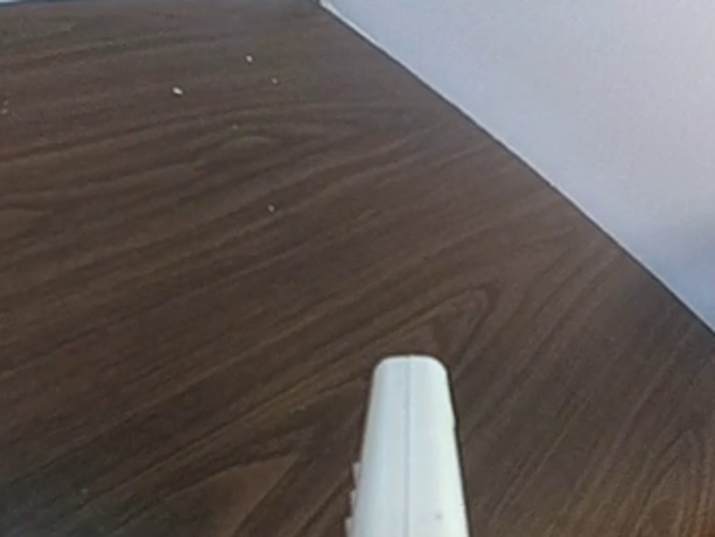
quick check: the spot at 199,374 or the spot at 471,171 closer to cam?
The spot at 199,374

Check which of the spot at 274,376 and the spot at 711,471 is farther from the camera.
The spot at 711,471

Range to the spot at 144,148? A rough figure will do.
~432 mm

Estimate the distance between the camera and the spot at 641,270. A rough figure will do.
~647 mm

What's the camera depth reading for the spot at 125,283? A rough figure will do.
~342 mm

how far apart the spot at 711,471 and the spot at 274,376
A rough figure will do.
~335 mm

